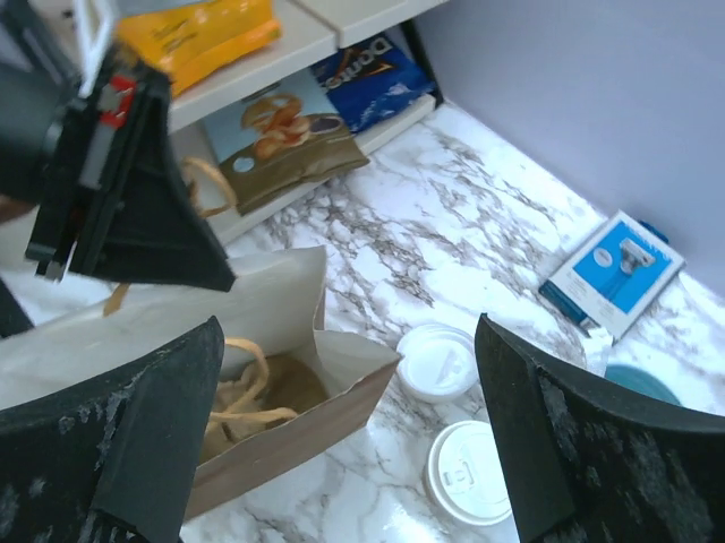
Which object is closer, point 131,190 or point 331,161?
point 131,190

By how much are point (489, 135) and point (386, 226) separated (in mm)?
275

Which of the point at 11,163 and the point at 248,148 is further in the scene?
the point at 248,148

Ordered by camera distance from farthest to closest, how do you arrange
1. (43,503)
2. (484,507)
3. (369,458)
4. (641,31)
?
(641,31) → (369,458) → (484,507) → (43,503)

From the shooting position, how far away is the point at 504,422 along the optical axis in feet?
0.40

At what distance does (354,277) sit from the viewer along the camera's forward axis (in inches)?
23.33

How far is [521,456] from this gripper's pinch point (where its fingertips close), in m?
0.07

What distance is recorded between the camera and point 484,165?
0.72m

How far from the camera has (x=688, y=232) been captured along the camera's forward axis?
621 millimetres

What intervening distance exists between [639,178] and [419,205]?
1.029 ft

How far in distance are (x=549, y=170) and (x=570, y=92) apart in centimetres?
13.4

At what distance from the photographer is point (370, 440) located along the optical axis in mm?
492

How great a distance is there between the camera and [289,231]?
61.9 cm

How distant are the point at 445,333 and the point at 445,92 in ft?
1.58

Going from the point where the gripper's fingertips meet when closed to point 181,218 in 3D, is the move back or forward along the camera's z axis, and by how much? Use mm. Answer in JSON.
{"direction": "forward", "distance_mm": 84}

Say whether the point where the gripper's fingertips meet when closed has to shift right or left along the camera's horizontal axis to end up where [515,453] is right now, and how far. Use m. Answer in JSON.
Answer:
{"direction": "right", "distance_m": 0.044}

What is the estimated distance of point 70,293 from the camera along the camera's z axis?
1.775 feet

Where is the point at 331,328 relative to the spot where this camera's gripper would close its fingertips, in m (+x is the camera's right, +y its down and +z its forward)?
(-0.036, 0.048, 0.403)

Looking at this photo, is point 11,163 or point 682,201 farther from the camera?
point 682,201

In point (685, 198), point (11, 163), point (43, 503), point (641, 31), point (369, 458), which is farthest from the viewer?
point (685, 198)

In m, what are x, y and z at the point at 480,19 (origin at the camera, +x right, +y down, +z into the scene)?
(0.173, -0.383, 0.663)

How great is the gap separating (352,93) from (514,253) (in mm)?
344

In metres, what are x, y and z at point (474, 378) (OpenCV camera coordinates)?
(0.118, 0.114, 0.485)

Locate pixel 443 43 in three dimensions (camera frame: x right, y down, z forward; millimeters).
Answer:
(130, -385, 736)

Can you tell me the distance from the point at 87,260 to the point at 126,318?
6.3 centimetres

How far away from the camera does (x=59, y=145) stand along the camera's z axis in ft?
0.56

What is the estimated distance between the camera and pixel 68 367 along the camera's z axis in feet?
0.87
